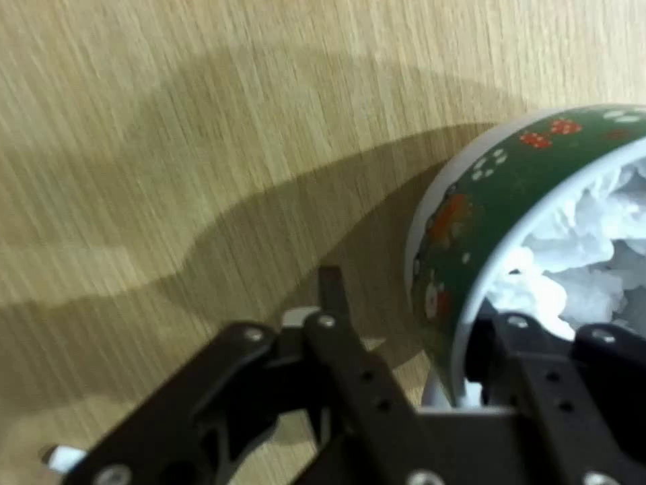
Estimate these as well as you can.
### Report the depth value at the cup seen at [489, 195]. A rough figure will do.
Close to 14 cm.

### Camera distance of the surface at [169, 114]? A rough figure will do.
I'd estimate 18 cm.

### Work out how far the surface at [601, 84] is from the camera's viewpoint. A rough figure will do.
I'd estimate 20 cm.

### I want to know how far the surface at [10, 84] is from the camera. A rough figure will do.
Estimated at 17 cm.

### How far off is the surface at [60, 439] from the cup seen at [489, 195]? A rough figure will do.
That's roughly 22 cm.

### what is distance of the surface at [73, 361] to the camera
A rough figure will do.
About 21 cm from the camera.

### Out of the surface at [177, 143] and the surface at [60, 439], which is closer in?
The surface at [177, 143] is the nearer one.

